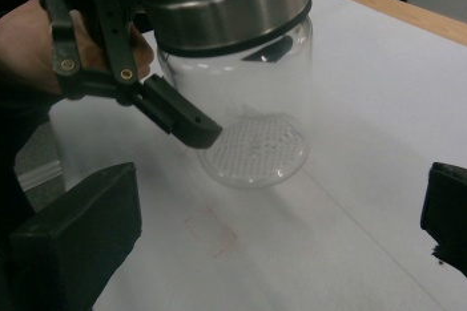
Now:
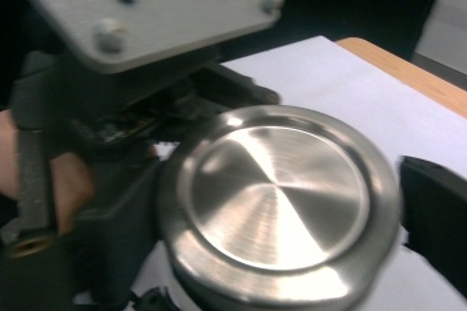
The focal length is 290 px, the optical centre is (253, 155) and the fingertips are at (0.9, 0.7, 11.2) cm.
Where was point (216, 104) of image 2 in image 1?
out of view
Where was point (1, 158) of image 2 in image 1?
[20, 40]
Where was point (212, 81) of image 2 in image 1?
out of view
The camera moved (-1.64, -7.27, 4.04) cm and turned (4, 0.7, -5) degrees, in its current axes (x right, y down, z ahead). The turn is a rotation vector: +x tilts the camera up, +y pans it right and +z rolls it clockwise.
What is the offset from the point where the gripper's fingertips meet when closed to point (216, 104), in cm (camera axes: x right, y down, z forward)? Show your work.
In image 1: out of view, so can't triangulate
Depth ≈ 13.5 cm
Right of the camera = (x - centre x) · depth / focal length = (216 - 253) · 13.5 / 290 = -1.7 cm
Down from the camera = (y - centre y) · depth / focal length = (104 - 155) · 13.5 / 290 = -2.4 cm
Offset = (right, down, depth) - fingertips = (-1.7, -2.4, 13.5) - (0.9, 0.7, 11.2) = (-2.6, -3.1, 2.3) cm
Between the fingers? no
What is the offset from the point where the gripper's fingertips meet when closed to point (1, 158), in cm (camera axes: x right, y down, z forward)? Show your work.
In image 1: (20, 40)
Lens distortion: small
With the camera's turn undone = (20, 40) rotated by (-4, -0.7, 5) degrees = (30, 42)
Disparity in y = 42 - 158 = -116 px
Pixels from centre = 42 - 155 = -113 px
Depth = (focal length · move down - pixels from centre · move ahead) / disparity = (290 · (-7.27) - (-113) · 4.04) / (-116) = (-2108.3 - (-456.52)) / (-116) = -1651.78 / (-116) = 14.2 cm
Right of the camera ≈ -12.5 cm
Down from the camera ≈ 0.2 cm
Offset = (right, down, depth) - fingertips = (-12.5, 0.2, 14.2) - (0.9, 0.7, 11.2) = (-13.4, -0.5, 3.0) cm
Between the fingers? no
